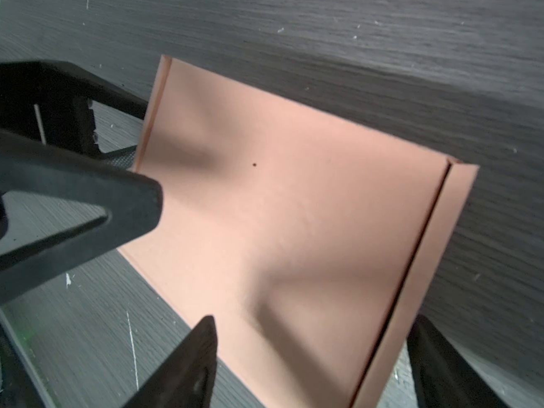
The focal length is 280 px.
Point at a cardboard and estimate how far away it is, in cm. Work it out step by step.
Pixel: (297, 242)
Edge pixels: (230, 367), (320, 111)
Size in pixels = √((320 − 230)² + (367 − 111)²) = 271 px
Real size ≈ 9.8 cm
Distance = focal length × real size ÷ size in pixels = 280 × 9.8 ÷ 271 = 10.1 cm
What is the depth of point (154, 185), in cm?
9.3
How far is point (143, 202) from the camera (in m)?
0.092
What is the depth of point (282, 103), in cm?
10.9
